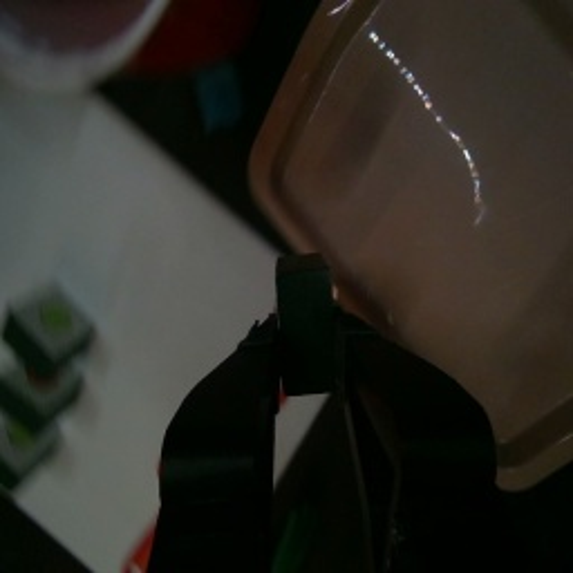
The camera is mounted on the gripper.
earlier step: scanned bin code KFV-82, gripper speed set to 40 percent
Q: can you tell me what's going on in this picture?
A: a dark gripper is holding a small dark block near the edge of a pinkish plastic tray, with a few more little blocks on a white surface to the left.
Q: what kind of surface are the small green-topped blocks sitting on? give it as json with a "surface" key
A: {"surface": "flat white surface"}
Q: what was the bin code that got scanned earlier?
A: the bin code scanned earlier was KFV-82.
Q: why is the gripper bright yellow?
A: it isn't, the gripper is black.
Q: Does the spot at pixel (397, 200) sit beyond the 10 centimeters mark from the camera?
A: yes
